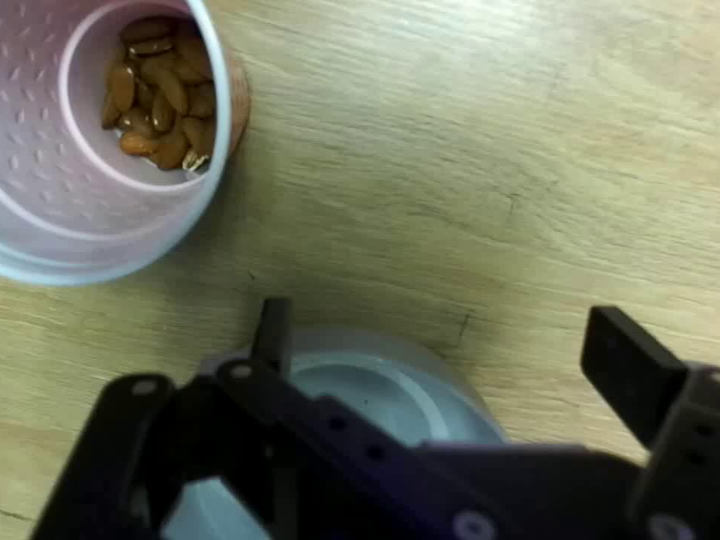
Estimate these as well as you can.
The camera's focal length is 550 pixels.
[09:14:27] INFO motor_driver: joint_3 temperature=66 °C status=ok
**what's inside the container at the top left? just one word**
almonds

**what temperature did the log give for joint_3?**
66 °C

**What is the true 3D distance from the spot at x=379, y=398 to point x=366, y=153 in centimetres? Just the number.**
11.5

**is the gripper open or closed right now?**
the gripper is open.

**Do you think the cup at x=5, y=151 or the spot at x=379, y=398 is closer to the camera?**
cup

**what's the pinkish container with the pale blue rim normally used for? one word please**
drinking

